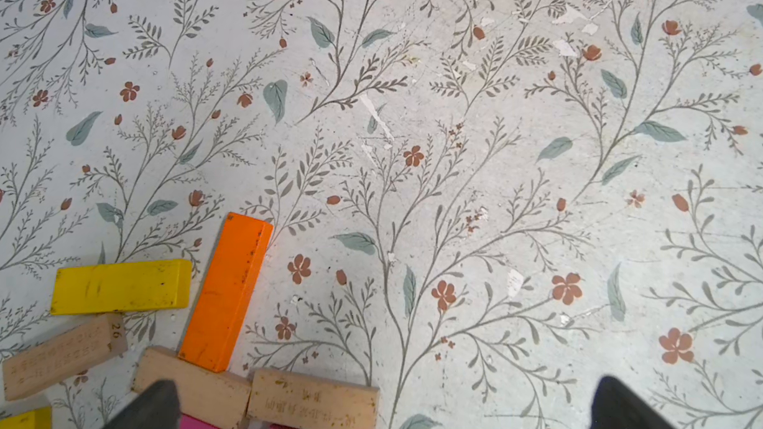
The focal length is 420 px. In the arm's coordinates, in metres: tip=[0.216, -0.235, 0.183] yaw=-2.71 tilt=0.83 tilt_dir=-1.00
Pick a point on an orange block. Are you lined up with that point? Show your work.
Orange block: at (227, 301)
Spot straight below the gripper: (422, 351)
Gap right in the image ≈ -0.119 m
Gap up in the image ≈ 0.027 m
Image right, in the arm's axes = (cos(yaw), sin(yaw)) = (cos(-2.71), sin(-2.71)) = (-0.908, -0.418)
Image up, in the arm's axes = (-sin(yaw), cos(yaw)) = (0.418, -0.908)
Move = gap right × image right + gap up × image up = -0.119 × (-0.908, -0.418) + 0.027 × (0.418, -0.908) = (0.119, 0.025) m
New position = tip + move = (0.216, -0.235) + (0.119, 0.025) = (0.335, -0.210) m
Length of the move = √(0.119² + 0.025²) = 0.122 m
Lined up (within 0.02 m)? 0.122 ≥ 0.02, so no
